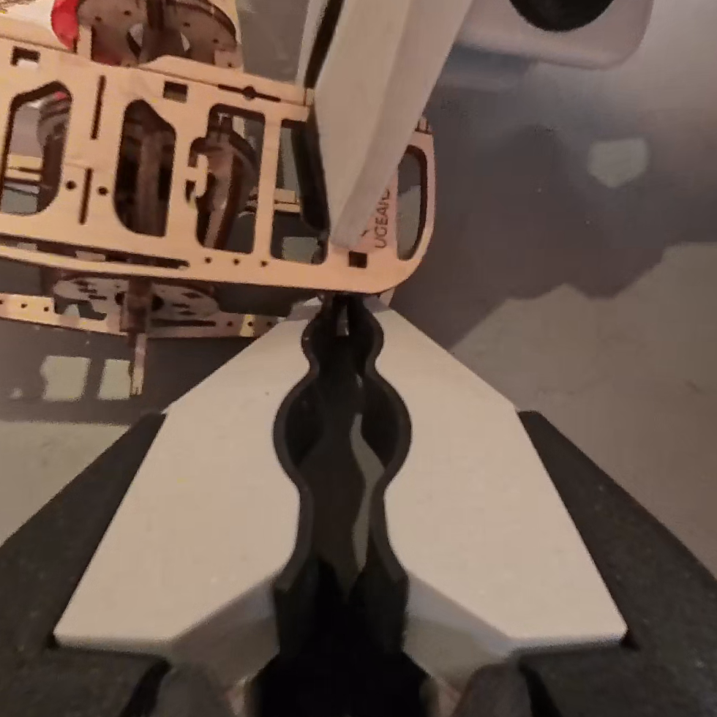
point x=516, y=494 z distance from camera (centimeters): 8.2
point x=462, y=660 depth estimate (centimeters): 6.8
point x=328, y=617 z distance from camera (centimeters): 13.8
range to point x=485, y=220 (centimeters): 17.5
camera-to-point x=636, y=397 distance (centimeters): 16.3
